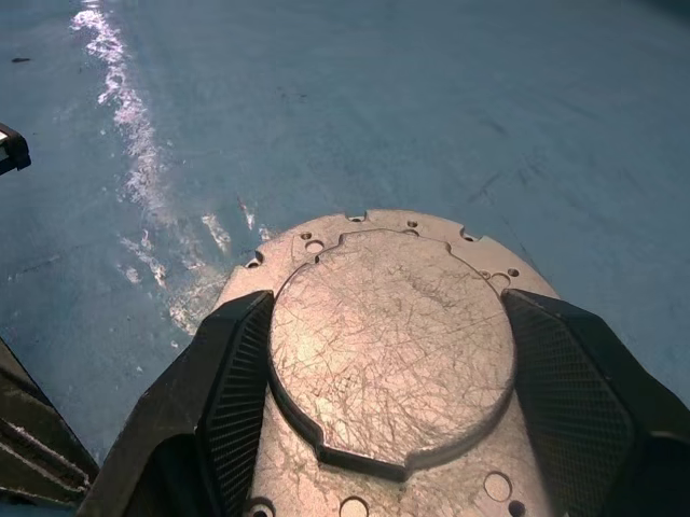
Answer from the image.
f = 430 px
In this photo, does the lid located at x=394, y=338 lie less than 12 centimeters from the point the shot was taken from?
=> Yep
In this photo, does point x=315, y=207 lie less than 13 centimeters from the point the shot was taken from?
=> Nope
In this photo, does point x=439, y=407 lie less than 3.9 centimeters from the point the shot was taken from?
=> Nope
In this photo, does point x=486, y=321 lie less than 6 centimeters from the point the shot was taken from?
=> Nope
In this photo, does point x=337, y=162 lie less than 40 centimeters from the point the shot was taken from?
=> Yep
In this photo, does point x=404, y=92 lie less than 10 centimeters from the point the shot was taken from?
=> Nope
